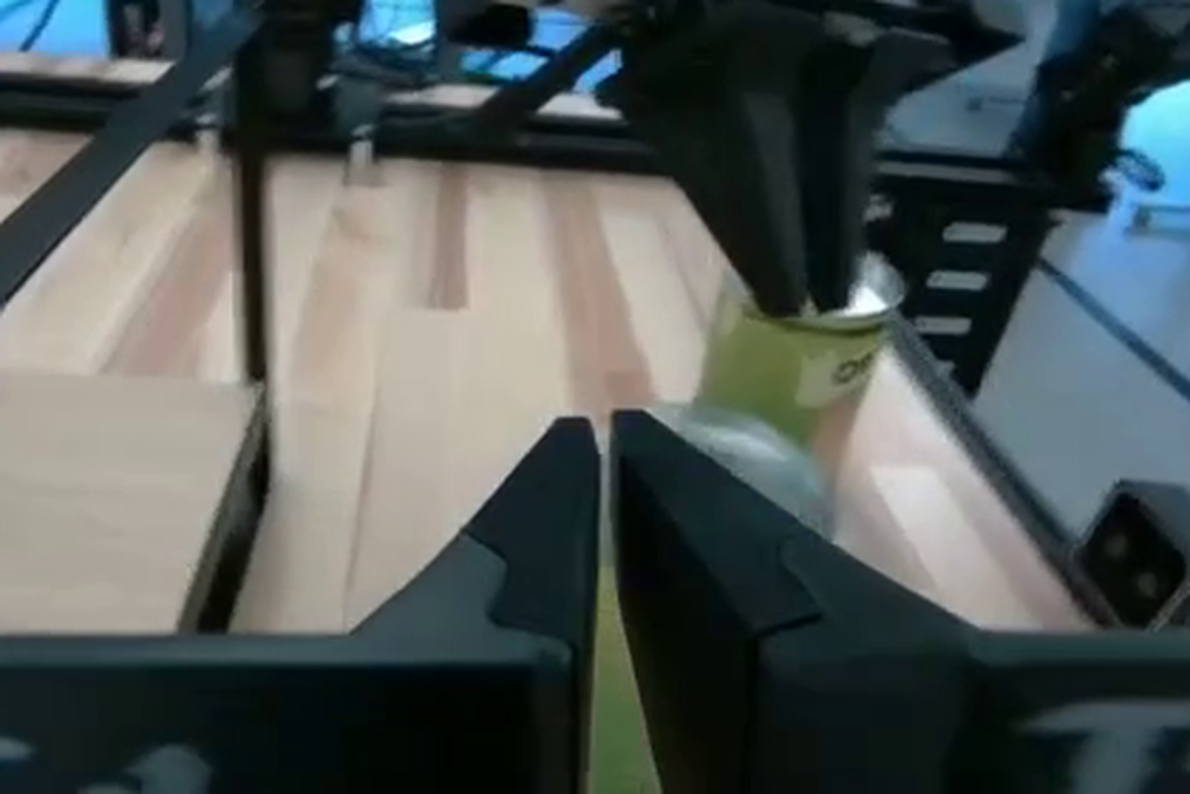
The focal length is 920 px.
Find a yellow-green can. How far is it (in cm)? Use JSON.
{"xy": [791, 364], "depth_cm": 33.5}
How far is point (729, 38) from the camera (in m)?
0.227
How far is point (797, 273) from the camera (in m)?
0.238
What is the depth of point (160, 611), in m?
0.247
